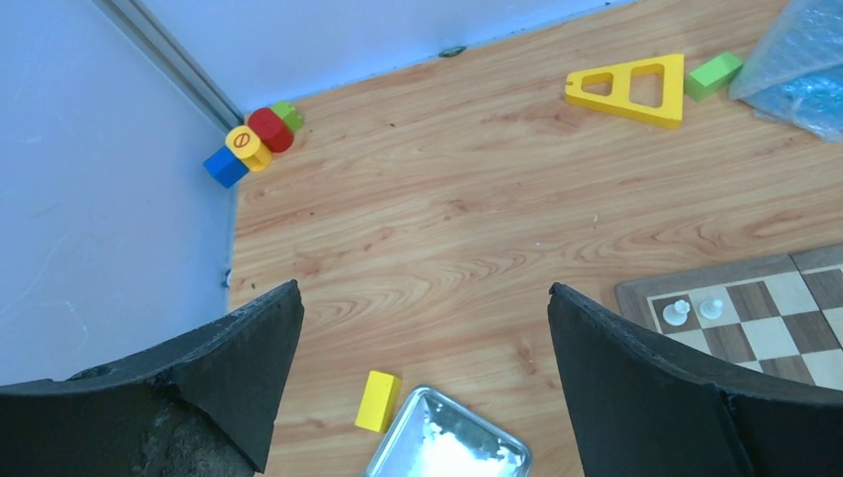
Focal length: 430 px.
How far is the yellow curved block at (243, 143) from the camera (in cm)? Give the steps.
Real size ≈ 6.8 cm
Edges: (231, 130), (266, 166)
Size in the image = √((266 - 231)² + (166 - 130)²) = 50 px
Depth = focal length × real size / size in the image = 430 × 6.8 / 50 = 58.5 cm
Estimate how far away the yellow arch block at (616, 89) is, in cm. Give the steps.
Real size ≈ 12.3 cm
Edges: (565, 88), (682, 91)
Size in the image = √((682 - 565)² + (91 - 88)²) = 117 px
Depth = focal length × real size / size in the image = 430 × 12.3 / 117 = 45.2 cm
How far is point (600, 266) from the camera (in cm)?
41.8
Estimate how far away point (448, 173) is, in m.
0.508
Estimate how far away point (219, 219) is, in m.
0.569
